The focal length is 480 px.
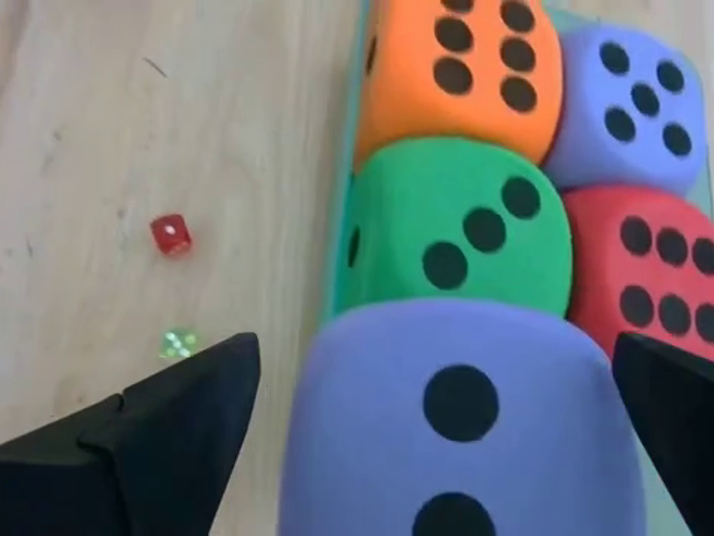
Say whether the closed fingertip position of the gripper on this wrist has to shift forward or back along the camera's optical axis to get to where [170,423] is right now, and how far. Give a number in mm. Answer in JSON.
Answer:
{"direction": "back", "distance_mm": 34}

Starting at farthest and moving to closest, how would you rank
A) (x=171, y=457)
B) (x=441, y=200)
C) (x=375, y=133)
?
(x=375, y=133) > (x=441, y=200) > (x=171, y=457)

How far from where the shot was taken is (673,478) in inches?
3.30

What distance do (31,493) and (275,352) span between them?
16.6 centimetres

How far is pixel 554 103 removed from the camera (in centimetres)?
17.9

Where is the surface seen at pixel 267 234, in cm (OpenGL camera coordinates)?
(-4.1, 1.5, -22.6)

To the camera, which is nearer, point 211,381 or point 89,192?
point 211,381

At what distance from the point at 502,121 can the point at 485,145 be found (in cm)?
1.6

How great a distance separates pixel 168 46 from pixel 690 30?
1.159ft

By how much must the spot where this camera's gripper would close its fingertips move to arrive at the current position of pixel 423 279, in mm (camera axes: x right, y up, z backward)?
(2, 16, -39)

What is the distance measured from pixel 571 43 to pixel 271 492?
0.730 ft

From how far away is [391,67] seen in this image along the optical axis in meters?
0.17

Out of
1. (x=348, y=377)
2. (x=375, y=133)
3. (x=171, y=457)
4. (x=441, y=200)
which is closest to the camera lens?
(x=171, y=457)

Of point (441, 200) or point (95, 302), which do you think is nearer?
point (441, 200)

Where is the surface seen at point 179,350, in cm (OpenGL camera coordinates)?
(-7.3, -3.4, -20.6)

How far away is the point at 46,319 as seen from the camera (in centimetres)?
19.7

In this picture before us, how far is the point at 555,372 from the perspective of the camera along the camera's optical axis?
3.95 inches

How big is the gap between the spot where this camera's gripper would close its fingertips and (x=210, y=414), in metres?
0.05

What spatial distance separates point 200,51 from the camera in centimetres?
23.8

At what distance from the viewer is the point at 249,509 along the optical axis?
20.1cm

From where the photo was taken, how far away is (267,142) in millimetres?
235

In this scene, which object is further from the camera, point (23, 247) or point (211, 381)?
point (23, 247)

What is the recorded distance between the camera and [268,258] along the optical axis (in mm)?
224

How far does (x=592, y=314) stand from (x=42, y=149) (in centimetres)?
22.8

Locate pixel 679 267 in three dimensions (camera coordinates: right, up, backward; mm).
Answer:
(124, 0, -178)

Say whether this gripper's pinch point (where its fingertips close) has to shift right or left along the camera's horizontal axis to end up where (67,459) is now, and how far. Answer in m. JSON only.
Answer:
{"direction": "left", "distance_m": 0.052}

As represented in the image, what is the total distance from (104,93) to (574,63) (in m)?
0.20
